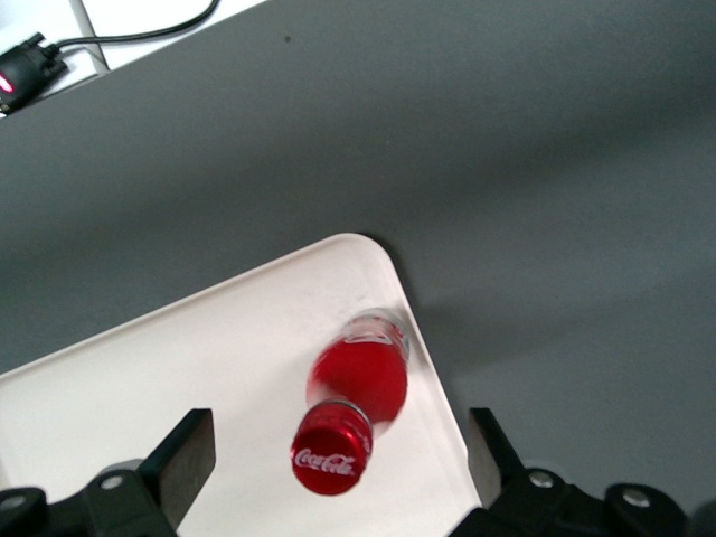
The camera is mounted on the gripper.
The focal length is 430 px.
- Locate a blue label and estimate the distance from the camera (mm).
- I can't see the blue label here.
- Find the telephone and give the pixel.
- I can't spot any telephone.
- Along the viewing direction, how far away is the spot at pixel <93, 282>?
- 335 mm
- Any cream-white tray in view? Answer yes or no.
- yes
